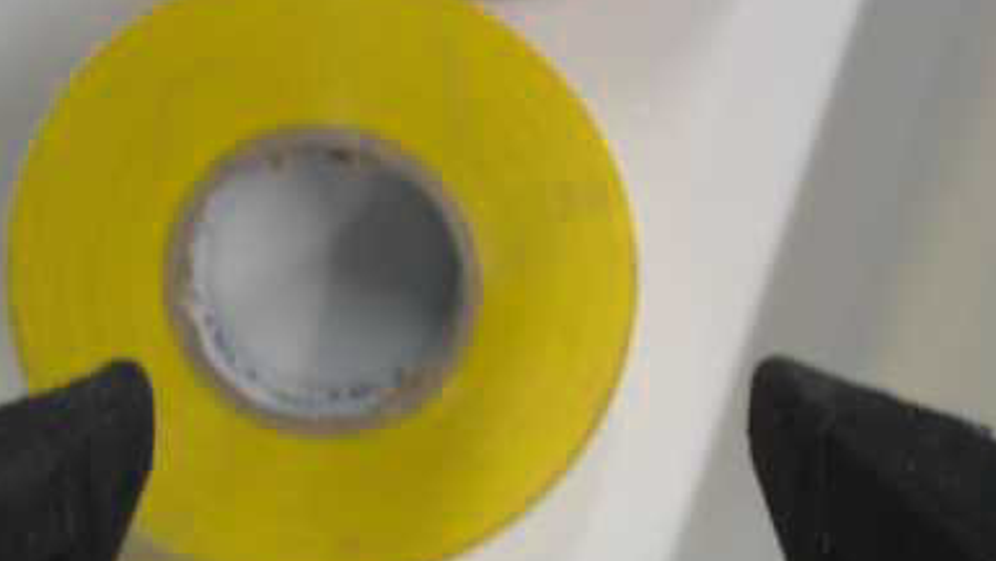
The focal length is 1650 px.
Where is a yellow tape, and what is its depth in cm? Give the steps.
Location: (262, 50)
Opposite edges: (135, 21), (515, 515)
Apparent span = √((515 − 135)² + (515 − 21)²) = 623 px
Real span ≈ 7.3 cm
Depth = focal length × real span / apparent span = 1650 × 7.3 / 623 = 19.3 cm
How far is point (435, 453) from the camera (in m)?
0.195
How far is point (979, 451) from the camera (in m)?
0.131
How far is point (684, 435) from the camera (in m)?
0.217
